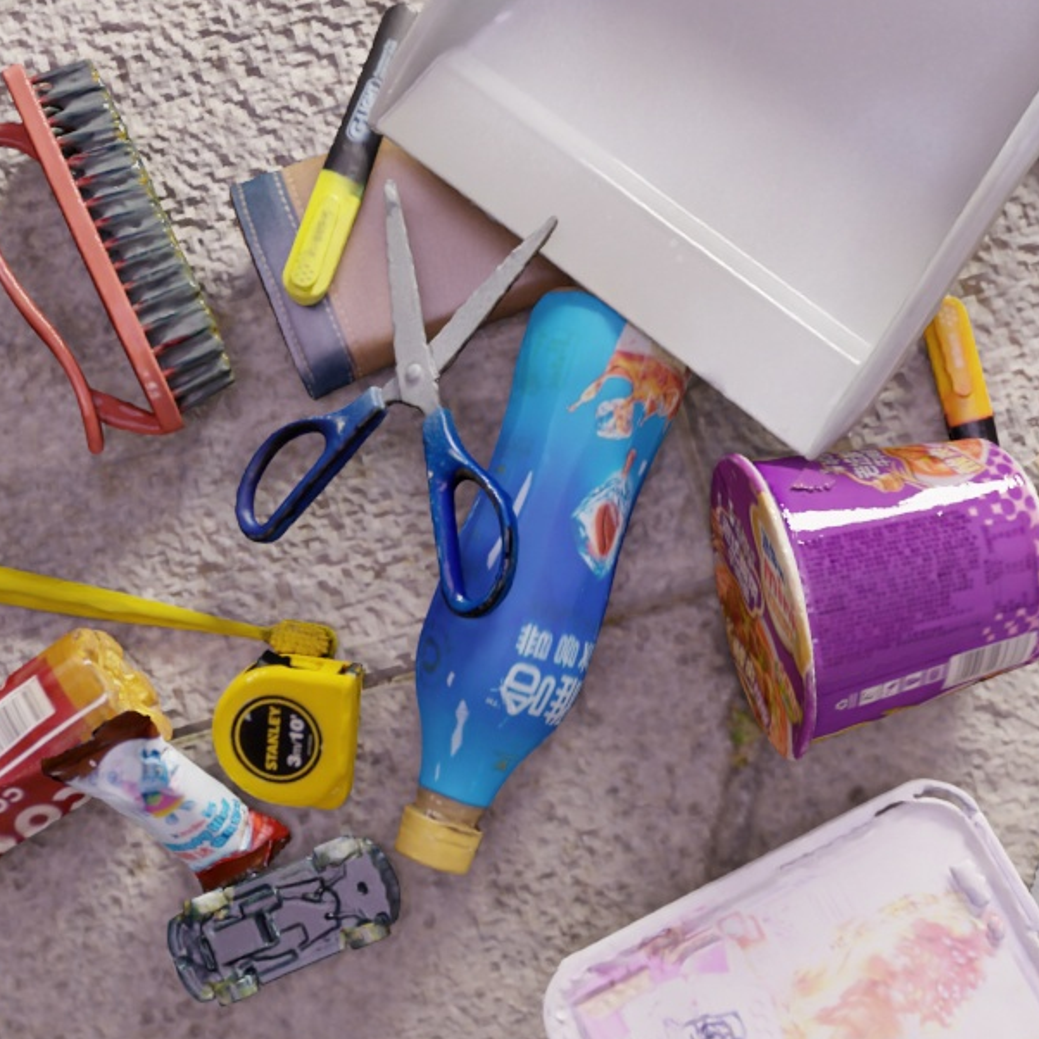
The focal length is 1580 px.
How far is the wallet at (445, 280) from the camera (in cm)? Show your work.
Edges: (302, 386), (562, 273)
Actual size across the line of sight ≈ 11.1 cm
Size in the image = √((562 − 302)² + (386 − 273)²) = 283 px
Distance = focal length × actual size ÷ size in the image = 1580 × 11.1 ÷ 283 = 62.0 cm
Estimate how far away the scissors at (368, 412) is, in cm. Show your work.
Edges: (391, 182), (260, 542)
Actual size across the line of sight ≈ 14.0 cm
Size in the image = √((391 − 260)² + (542 − 182)²) = 383 px
Distance = focal length × actual size ÷ size in the image = 1580 × 14.0 ÷ 383 = 57.8 cm
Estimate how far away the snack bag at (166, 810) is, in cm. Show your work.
Edges: (88, 739), (265, 867)
Actual size across the line of sight ≈ 8.2 cm
Size in the image = √((265 − 88)² + (867 − 739)²) = 218 px
Distance = focal length × actual size ÷ size in the image = 1580 × 8.2 ÷ 218 = 59.4 cm
